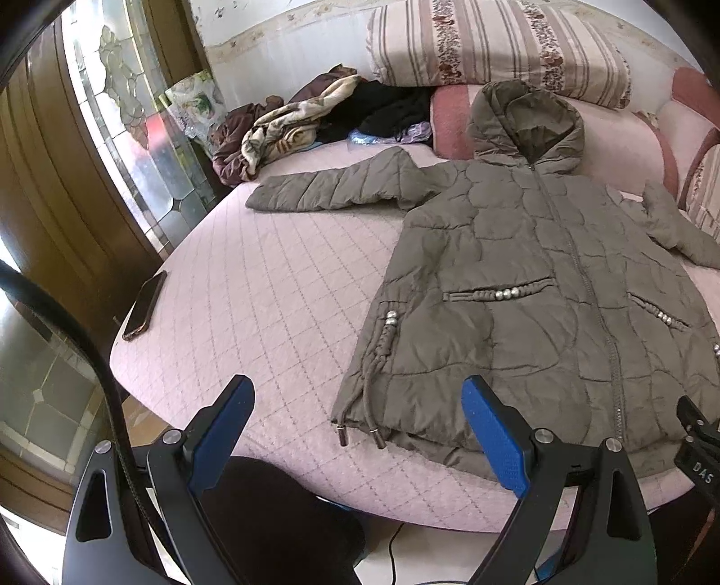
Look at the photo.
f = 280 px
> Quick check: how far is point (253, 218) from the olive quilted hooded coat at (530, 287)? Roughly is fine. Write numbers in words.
Twenty-one inches
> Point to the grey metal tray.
No grey metal tray visible
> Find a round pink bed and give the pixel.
(269, 291)
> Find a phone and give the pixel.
(145, 304)
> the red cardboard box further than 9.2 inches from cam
No red cardboard box in this image
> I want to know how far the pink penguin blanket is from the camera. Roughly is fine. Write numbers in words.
Not in this picture
